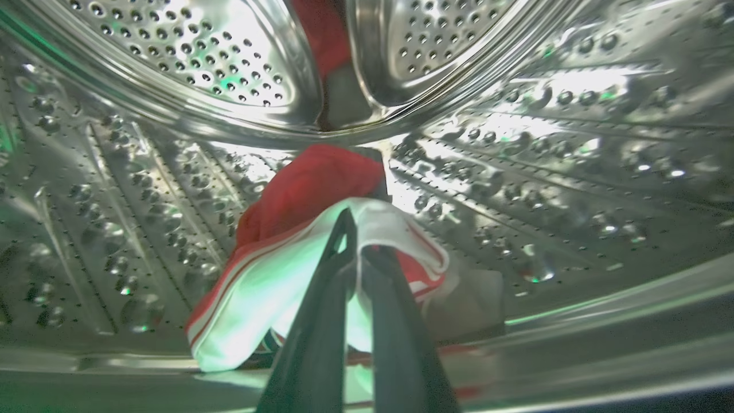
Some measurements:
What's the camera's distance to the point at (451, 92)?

Approx. 31.9 cm

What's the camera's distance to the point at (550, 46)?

Approx. 26.5 cm

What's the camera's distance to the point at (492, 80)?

Approx. 30.0 cm

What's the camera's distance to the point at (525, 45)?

Approx. 27.7 cm

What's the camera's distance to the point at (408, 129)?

Approx. 34.0 cm

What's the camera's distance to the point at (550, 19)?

Approx. 25.9 cm

